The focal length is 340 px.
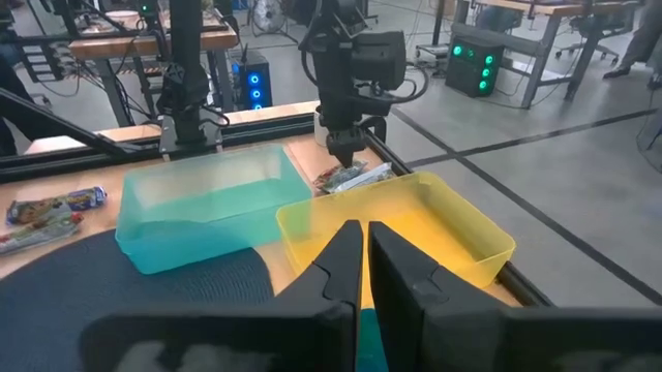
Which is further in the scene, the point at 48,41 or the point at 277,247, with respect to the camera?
the point at 48,41

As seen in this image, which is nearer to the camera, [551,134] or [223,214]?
[223,214]

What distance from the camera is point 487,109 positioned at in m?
3.136

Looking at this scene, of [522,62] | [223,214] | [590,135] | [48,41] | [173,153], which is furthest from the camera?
[522,62]

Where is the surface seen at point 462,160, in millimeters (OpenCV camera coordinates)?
(943, -161, 2368)

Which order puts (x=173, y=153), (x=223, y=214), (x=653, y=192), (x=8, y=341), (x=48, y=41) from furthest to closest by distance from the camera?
(x=653, y=192)
(x=48, y=41)
(x=173, y=153)
(x=223, y=214)
(x=8, y=341)

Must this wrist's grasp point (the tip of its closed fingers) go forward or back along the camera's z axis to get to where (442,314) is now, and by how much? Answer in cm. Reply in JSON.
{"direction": "back", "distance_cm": 5.4}

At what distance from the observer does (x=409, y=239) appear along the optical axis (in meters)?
0.496

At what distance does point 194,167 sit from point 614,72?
195.26 inches

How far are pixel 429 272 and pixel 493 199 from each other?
213.8 centimetres

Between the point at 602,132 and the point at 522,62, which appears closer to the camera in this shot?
the point at 602,132

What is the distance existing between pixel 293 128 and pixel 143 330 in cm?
76.8

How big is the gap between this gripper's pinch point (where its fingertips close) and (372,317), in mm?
241

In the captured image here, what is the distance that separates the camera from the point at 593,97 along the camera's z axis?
3.368 meters

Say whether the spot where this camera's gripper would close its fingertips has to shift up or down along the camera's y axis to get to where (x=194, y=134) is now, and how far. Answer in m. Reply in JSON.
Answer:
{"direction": "up", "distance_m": 0.121}

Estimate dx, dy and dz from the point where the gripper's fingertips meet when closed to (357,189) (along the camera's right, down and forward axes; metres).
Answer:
(0.029, -0.009, 0.388)

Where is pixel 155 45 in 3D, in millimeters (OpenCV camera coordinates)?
(-908, -713, 1715)

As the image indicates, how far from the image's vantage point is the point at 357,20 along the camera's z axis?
0.477 m

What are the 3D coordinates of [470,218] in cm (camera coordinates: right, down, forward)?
(19.4, 4.9, 46.1)

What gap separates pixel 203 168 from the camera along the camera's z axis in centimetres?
58.3

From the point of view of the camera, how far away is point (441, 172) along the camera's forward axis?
7.334ft

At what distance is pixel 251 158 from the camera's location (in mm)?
616

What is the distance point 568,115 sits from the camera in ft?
9.879

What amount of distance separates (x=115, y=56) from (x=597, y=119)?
3.704 meters

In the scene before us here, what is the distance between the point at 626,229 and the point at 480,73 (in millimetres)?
2014

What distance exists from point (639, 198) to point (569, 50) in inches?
98.55

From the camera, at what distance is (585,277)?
151.1 cm
